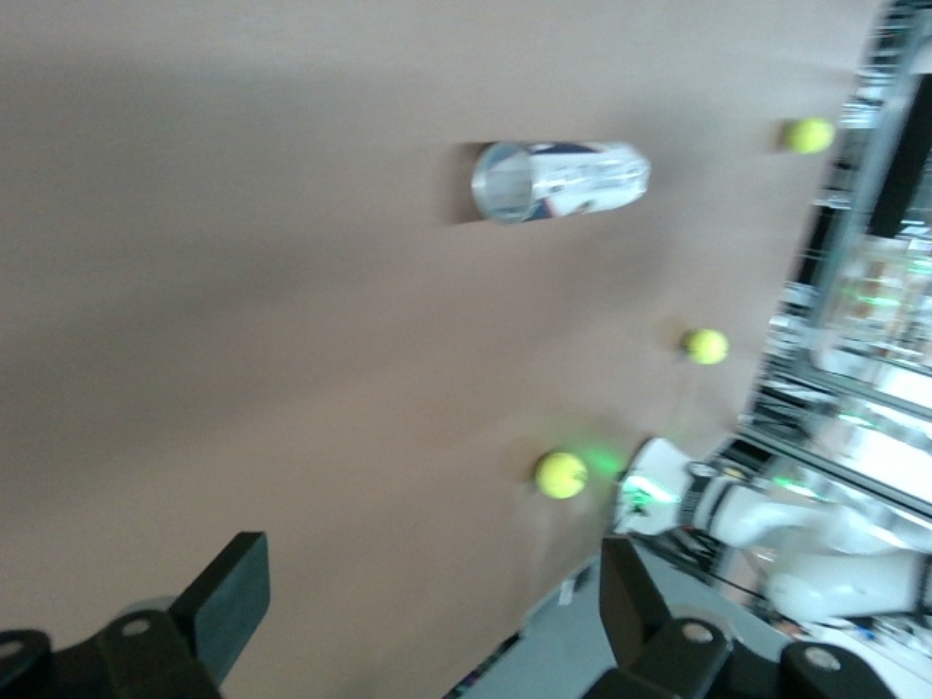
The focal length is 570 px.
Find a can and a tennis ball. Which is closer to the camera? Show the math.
Can: at (522, 181), depth: about 53.1 cm
Tennis ball: at (561, 476), depth: about 82.5 cm
Depths: 53.1 < 82.5
Closer to the camera: can
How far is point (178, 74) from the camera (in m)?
0.337
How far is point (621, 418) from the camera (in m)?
1.013
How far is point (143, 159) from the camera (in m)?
0.340
